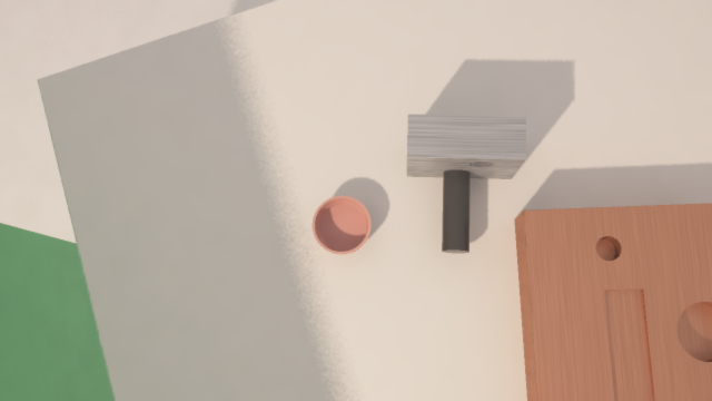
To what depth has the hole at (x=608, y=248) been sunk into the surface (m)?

0.013

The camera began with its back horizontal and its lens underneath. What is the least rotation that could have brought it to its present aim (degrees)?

11

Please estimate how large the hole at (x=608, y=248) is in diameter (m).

0.016

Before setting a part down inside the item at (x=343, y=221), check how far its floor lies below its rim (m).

0.015

